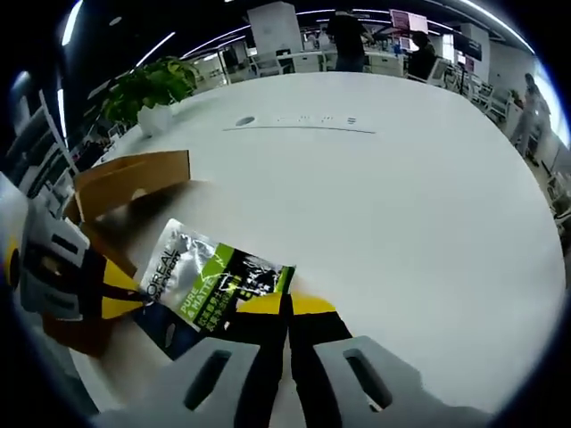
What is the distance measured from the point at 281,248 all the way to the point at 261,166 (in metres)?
0.123

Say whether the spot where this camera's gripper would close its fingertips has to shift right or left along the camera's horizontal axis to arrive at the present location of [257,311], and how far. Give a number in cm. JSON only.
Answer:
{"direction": "left", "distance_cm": 2.5}

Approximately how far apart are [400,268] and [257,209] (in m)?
0.142

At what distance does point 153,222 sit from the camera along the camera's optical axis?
8.24 inches

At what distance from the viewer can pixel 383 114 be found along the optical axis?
0.938 ft

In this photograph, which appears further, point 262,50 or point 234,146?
point 262,50

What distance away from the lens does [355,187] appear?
0.181 m

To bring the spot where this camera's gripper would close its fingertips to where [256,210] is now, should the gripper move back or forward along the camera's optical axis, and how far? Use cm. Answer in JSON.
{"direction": "forward", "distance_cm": 5.7}

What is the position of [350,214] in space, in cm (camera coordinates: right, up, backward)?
(5.7, -0.3, -16.1)

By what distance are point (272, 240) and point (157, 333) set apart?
0.140m

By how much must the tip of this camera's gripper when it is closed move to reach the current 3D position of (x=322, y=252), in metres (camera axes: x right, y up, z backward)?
(0.017, 0.022, -0.015)

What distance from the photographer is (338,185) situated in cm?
18.7

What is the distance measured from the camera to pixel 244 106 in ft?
1.455

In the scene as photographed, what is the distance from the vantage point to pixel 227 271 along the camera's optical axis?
0.468 feet

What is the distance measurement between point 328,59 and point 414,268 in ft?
9.980

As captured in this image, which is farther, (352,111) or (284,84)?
(284,84)

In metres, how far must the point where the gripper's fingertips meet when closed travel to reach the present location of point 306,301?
0.038

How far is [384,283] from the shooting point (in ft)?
0.380

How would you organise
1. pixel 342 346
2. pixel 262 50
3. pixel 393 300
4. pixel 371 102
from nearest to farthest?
pixel 342 346, pixel 393 300, pixel 371 102, pixel 262 50

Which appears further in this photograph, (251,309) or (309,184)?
(309,184)

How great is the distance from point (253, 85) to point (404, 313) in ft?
2.801

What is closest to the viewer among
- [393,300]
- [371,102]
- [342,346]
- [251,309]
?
[342,346]

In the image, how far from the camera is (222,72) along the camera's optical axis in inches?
168.41

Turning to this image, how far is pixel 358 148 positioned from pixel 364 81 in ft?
1.502

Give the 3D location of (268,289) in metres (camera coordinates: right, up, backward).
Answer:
(-0.013, -0.058, -0.130)

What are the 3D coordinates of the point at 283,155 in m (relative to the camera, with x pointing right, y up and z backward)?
(-0.004, 0.073, -0.241)

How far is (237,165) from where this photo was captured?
24.8 centimetres
